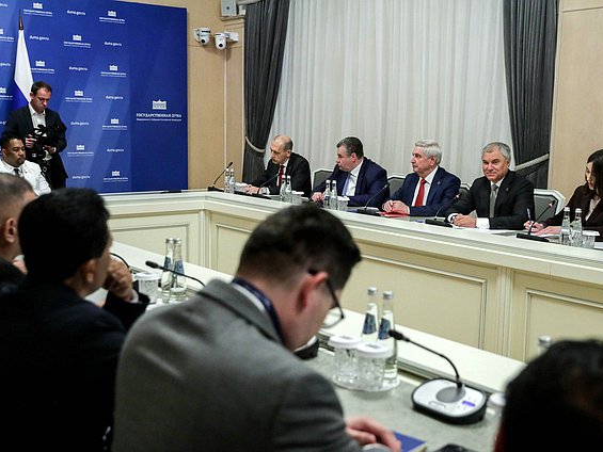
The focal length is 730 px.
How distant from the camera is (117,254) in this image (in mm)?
3286

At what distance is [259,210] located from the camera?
4.63m

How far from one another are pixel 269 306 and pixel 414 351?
0.93 m

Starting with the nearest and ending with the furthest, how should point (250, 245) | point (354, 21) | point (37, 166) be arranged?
point (250, 245), point (37, 166), point (354, 21)

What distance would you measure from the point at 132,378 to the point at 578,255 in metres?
2.36

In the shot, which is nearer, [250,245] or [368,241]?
[250,245]

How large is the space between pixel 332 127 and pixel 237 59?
1.84 metres

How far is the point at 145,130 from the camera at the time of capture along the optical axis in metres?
8.07

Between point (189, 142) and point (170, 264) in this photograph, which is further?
point (189, 142)

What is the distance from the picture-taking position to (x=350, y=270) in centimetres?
121

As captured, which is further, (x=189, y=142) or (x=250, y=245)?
(x=189, y=142)

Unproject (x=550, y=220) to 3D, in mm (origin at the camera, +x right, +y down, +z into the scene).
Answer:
(1561, -37, 4566)

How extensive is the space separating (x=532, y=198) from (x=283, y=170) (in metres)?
2.36

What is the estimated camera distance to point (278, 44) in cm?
782

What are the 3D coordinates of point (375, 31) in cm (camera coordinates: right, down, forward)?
(71, -187, 698)

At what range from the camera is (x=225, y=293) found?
110 centimetres

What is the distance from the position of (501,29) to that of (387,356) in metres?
4.89

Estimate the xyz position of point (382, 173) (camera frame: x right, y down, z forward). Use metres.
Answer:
(0.66, -0.43, 5.95)

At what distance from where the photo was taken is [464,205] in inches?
200

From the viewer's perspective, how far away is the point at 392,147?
6923 mm

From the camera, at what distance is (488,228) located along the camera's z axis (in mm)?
4364

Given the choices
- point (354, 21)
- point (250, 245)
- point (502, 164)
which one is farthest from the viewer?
point (354, 21)

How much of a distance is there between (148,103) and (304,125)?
69.4 inches
